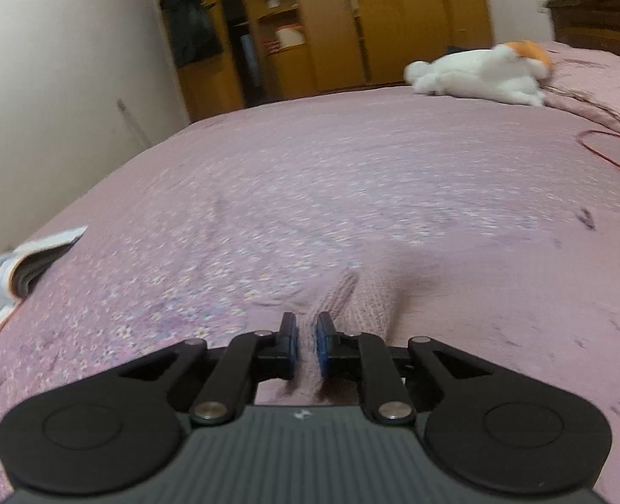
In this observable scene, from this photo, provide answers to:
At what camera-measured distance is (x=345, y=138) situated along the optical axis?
1.812 ft

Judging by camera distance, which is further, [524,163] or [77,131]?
[77,131]

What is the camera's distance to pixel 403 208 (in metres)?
0.306

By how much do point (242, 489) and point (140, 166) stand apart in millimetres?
858

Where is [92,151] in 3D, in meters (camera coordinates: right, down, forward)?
(-1.511, -0.693, 1.742)

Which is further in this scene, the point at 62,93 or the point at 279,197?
the point at 62,93

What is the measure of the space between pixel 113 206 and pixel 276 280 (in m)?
0.426

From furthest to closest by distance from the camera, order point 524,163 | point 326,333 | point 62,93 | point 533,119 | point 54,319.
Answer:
1. point 62,93
2. point 533,119
3. point 524,163
4. point 54,319
5. point 326,333

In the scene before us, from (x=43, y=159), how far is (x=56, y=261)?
1.667 m

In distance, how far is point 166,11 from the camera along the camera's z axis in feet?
7.210

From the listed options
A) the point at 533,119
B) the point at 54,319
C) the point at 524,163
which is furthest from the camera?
the point at 533,119

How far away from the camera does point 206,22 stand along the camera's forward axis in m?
2.138

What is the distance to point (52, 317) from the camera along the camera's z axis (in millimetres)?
246

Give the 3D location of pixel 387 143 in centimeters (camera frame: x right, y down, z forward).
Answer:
(12.7, -17.7, 48.7)

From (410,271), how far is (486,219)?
110 millimetres

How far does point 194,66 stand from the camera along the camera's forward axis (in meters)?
2.625

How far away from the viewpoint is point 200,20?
2.118m

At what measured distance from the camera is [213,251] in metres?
0.295

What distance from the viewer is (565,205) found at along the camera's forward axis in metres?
0.253

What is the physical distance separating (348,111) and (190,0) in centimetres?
254.2

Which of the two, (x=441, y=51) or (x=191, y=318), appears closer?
(x=191, y=318)

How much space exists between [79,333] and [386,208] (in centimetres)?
31.8

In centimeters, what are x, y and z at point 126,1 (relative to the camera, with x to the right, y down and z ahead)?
(-168.6, -230.3, 184.5)
